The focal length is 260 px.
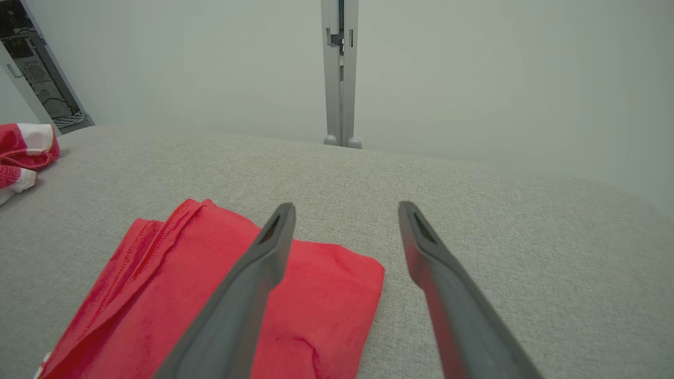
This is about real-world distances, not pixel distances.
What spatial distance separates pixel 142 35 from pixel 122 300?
82.9cm

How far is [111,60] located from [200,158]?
72.5 cm

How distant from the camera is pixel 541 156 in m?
0.620

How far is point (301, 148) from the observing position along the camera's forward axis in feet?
1.394

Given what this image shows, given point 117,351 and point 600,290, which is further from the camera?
point 600,290

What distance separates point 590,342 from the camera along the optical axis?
0.612ft

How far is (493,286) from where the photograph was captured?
0.222m

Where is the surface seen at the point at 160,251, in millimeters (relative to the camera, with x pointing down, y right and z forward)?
(51, -142, 207)

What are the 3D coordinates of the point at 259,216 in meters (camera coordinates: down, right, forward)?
(0.032, -0.085, 0.285)

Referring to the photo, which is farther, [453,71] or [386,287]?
[453,71]

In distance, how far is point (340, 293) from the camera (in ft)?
0.609

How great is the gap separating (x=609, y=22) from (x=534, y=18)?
0.432ft

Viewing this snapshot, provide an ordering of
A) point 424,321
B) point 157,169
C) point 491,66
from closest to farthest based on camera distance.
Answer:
point 424,321, point 157,169, point 491,66

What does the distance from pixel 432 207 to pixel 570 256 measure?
0.137 meters

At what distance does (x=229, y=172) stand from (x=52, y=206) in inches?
8.57

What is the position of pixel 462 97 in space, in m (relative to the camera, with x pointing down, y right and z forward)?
(-0.207, 0.285, 0.590)

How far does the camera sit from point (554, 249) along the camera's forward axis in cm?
25.5

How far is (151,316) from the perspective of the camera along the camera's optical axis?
0.171 metres

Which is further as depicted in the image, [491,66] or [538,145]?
[538,145]

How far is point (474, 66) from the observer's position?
54.8 cm

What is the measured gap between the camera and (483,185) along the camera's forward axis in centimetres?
34.3

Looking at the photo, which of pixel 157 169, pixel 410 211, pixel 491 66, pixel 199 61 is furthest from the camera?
pixel 199 61

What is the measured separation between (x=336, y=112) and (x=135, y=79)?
660 mm
